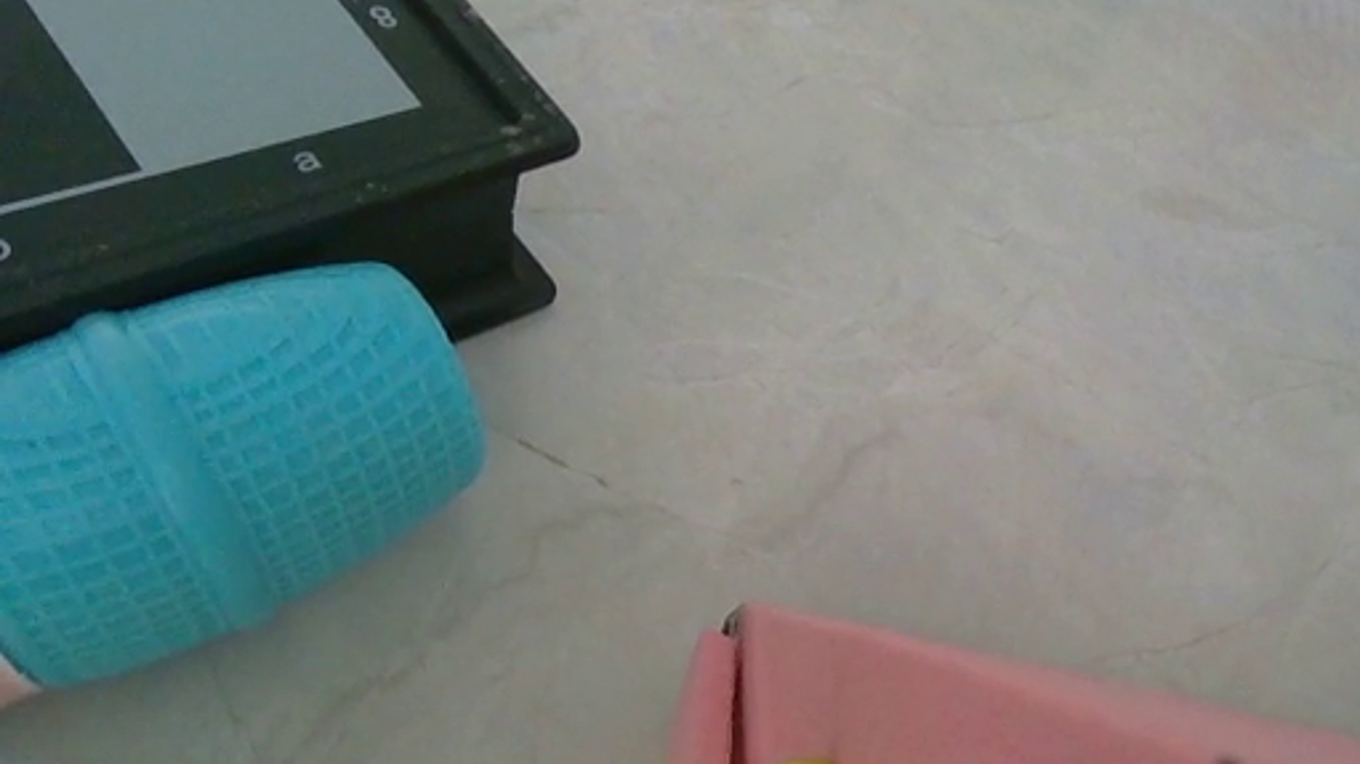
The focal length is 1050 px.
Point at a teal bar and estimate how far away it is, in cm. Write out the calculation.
Position in the image: (214, 461)
Endpoints: (164, 304), (268, 617)
Span in pixels = √((268 − 164)² + (617 − 304)²) = 330 px
Physical span ≈ 4.2 cm
Depth = focal length × physical span / span in pixels = 1050 × 4.2 / 330 = 13.4 cm
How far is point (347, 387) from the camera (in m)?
0.133
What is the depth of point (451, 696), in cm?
15.8
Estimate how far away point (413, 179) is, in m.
0.155
